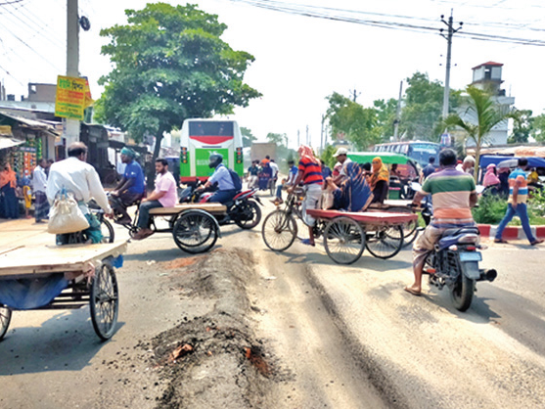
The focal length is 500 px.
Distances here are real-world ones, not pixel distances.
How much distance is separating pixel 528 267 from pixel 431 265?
2.79 m

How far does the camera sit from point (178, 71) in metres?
27.9

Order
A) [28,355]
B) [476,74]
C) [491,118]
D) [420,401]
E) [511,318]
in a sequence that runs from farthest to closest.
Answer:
1. [476,74]
2. [491,118]
3. [511,318]
4. [28,355]
5. [420,401]

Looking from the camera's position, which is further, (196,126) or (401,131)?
(401,131)

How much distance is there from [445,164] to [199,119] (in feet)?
58.8

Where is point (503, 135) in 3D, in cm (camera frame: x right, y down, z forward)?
(2813, -841, 6130)

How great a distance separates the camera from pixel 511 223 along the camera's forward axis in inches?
441

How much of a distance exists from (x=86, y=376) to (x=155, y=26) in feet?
88.7

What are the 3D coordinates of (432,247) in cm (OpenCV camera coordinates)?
(193, 51, 602)

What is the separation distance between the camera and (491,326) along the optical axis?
5.17 meters

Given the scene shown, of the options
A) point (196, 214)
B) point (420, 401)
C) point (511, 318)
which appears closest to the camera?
point (420, 401)

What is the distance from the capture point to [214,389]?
11.3 feet

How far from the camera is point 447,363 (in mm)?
4228

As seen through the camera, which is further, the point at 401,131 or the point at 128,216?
the point at 401,131

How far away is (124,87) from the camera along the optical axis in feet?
92.8

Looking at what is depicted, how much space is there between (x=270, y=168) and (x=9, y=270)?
2068 cm

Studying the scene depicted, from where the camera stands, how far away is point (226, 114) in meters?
31.2

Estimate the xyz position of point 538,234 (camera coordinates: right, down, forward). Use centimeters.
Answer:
(570, 64, 1079)

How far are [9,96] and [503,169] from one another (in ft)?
157

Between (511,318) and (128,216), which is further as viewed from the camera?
(128,216)

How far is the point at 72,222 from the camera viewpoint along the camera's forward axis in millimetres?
5021

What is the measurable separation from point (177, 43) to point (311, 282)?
24.0m

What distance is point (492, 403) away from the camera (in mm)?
3572
